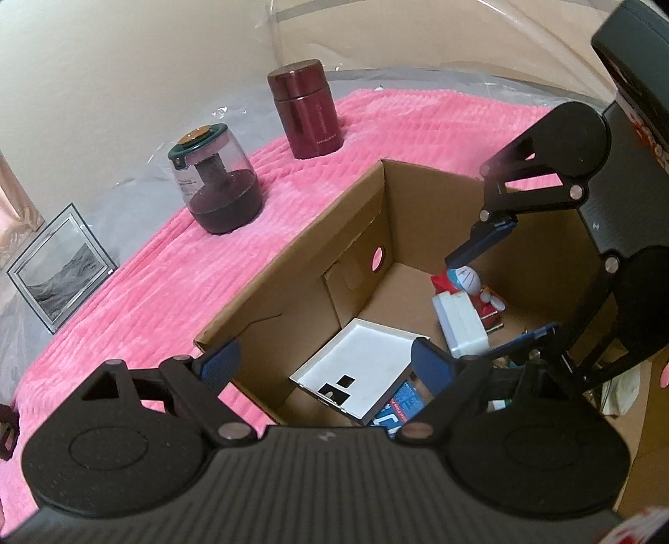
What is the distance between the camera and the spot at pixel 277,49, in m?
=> 1.201 m
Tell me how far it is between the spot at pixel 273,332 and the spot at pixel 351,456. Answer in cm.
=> 16.5 cm
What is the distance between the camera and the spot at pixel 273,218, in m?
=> 0.469 m
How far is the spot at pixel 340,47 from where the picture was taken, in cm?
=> 102.8 cm
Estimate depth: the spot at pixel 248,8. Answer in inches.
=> 39.6 in
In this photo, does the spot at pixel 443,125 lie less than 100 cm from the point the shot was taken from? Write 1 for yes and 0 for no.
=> 1
